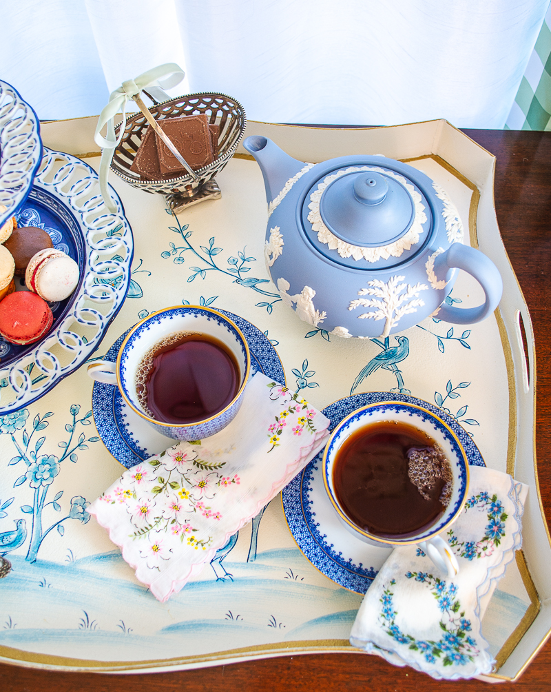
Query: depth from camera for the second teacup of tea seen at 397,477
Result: Somewhere near 0.445 m.
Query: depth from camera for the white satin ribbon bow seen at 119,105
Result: Somewhere near 0.503 m.
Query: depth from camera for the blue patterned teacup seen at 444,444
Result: Somewhere near 0.439 m.
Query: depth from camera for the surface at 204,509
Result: Somewhere near 0.459 m.
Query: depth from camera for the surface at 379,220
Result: Somewhere near 0.434 m.
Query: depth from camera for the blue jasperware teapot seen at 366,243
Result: Somewhere near 0.439 m.
